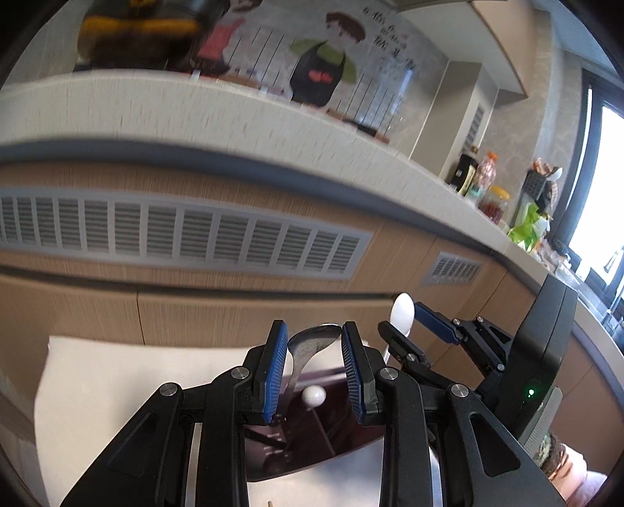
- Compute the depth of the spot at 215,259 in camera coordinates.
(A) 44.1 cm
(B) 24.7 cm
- B
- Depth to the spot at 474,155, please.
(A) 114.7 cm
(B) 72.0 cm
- B
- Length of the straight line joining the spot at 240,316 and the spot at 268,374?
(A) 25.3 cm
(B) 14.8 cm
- A
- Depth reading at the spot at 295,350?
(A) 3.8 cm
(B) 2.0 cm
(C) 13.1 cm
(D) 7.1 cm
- C
